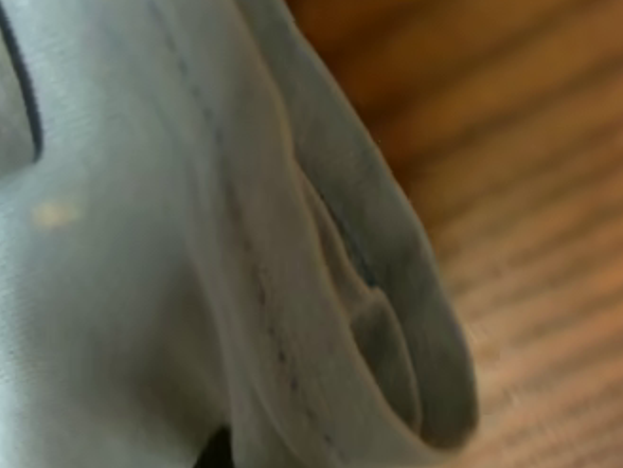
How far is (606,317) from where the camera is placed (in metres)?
0.090

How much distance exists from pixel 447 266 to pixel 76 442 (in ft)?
0.202

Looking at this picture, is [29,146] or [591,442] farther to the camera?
[591,442]

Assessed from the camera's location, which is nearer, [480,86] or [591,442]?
[480,86]

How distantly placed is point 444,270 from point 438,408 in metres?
0.022

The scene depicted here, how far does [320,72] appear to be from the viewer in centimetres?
7.4

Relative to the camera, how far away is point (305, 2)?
72mm

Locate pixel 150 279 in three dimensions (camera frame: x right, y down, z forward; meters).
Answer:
(-0.022, 0.006, 0.082)

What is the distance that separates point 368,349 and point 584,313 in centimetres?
3.1

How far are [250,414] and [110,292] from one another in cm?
2.6

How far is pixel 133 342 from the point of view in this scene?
0.085 m

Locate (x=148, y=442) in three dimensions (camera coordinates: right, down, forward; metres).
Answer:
(-0.025, 0.032, 0.092)

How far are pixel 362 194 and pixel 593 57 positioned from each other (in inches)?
1.25

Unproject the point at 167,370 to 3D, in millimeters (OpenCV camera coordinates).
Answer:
(-21, 20, 87)

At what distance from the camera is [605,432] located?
0.098m

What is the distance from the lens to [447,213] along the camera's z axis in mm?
83

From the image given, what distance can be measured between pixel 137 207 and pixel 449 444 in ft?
0.193

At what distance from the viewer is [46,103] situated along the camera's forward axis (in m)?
0.073

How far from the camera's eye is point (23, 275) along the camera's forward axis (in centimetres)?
8.1

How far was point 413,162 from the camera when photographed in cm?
8.0
